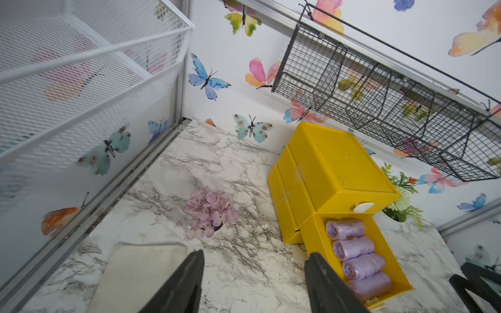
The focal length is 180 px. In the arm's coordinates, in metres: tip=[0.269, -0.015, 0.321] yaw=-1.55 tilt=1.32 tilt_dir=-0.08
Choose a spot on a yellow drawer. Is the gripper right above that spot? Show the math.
Yellow drawer: at (345, 179)
Spot straight below the gripper: below the image
Error right in the image ≈ 0.218 m
Error up in the image ≈ 0.187 m
Image right, in the arm's axes = (cos(yaw), sin(yaw)) = (cos(-1.55), sin(-1.55)) = (0.021, -1.000)
Image up, in the arm's axes = (-sin(yaw), cos(yaw)) = (1.000, 0.021)
Move = error right × image right + error up × image up = 0.218 × (0.021, -1.000) + 0.187 × (1.000, 0.021) = (0.192, -0.214) m
Target = tip + move = (0.269, -0.015) + (0.192, -0.214) = (0.461, -0.229) m
Length of the move = √(0.192² + (-0.214)²) = 0.288 m
Lined up (within 0.02 m)? 0.288 ≥ 0.02, so no
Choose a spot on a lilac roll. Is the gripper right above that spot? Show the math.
Lilac roll: at (348, 249)
Spot straight below the gripper: below the image
Error right in the image ≈ 0.290 m
Error up in the image ≈ 0.119 m
Image right, in the arm's axes = (cos(yaw), sin(yaw)) = (cos(-1.55), sin(-1.55)) = (0.021, -1.000)
Image up, in the arm's axes = (-sin(yaw), cos(yaw)) = (1.000, 0.021)
Move = error right × image right + error up × image up = 0.290 × (0.021, -1.000) + 0.119 × (1.000, 0.021) = (0.125, -0.288) m
Target = tip + move = (0.269, -0.015) + (0.125, -0.288) = (0.394, -0.303) m
Length of the move = √(0.125² + (-0.288)²) = 0.314 m
Lined up (within 0.02 m)? 0.314 ≥ 0.02, so no
